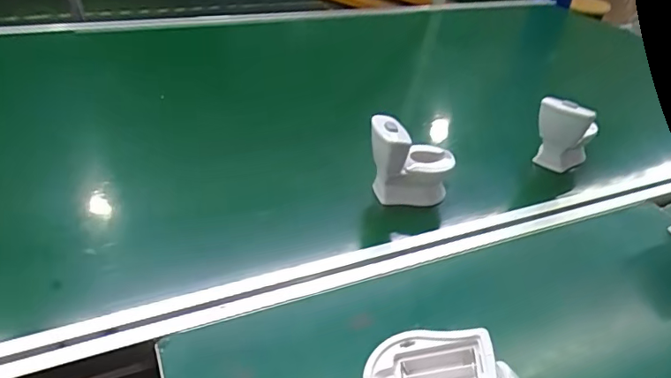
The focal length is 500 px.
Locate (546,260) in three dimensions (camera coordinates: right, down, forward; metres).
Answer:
(0.240, 0.082, 0.570)

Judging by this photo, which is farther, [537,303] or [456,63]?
[456,63]

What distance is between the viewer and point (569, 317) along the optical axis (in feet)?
1.89

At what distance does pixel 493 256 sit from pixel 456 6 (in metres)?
1.05

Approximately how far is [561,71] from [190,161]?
1.39 metres

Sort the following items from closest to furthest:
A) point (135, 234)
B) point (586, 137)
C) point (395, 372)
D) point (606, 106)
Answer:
point (395, 372) < point (586, 137) < point (135, 234) < point (606, 106)

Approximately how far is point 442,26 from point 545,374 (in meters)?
1.08

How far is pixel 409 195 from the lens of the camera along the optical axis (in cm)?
60.9

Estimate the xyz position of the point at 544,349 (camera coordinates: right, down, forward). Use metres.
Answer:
(0.239, 0.183, 0.575)

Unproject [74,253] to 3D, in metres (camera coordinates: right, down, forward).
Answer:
(-0.620, 0.154, 1.195)

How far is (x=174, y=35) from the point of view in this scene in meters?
1.12

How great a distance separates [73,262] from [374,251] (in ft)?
3.13

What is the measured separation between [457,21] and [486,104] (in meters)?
0.46

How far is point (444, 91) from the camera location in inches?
67.14

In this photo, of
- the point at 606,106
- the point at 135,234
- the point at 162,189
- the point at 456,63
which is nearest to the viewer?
the point at 135,234

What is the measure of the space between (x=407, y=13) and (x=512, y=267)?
986 mm

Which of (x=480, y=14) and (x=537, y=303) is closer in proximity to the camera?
(x=537, y=303)

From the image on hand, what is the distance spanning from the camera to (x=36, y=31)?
0.98 metres

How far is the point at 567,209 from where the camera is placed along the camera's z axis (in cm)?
60.6

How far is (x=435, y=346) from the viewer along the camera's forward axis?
35.1 cm

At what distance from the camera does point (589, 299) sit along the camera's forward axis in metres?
0.57

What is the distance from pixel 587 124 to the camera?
2.142ft

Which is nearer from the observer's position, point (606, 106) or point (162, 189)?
point (162, 189)
